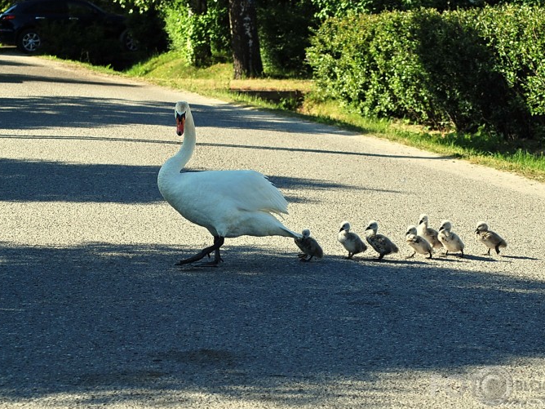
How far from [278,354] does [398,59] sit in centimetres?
2413

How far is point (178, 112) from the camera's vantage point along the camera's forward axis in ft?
50.3

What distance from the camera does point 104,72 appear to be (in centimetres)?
5661

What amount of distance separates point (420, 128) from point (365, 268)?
20.7 m

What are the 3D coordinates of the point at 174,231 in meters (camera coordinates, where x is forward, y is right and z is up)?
(17.14, -0.92, -0.25)

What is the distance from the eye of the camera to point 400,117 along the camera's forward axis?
3741 centimetres

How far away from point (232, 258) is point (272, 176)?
8117 millimetres

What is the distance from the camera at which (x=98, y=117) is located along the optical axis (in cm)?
3549

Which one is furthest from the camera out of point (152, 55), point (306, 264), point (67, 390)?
point (152, 55)

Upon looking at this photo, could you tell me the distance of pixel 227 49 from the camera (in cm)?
6362

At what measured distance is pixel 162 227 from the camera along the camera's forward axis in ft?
57.2

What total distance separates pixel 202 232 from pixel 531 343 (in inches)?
259

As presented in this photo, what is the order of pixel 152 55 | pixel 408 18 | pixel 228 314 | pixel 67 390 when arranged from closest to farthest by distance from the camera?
1. pixel 67 390
2. pixel 228 314
3. pixel 408 18
4. pixel 152 55

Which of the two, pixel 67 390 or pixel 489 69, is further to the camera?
pixel 489 69

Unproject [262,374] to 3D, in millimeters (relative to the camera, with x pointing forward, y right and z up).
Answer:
(9922, -55, -923)

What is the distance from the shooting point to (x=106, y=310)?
12.1 meters

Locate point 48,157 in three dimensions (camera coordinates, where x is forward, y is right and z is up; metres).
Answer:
(25.66, -3.15, 0.65)

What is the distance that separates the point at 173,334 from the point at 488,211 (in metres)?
8.66

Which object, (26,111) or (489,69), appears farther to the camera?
(26,111)

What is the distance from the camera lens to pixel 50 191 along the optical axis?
20.8 metres

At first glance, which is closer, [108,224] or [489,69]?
[108,224]

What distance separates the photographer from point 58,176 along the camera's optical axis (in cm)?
2273

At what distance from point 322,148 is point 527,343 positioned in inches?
703
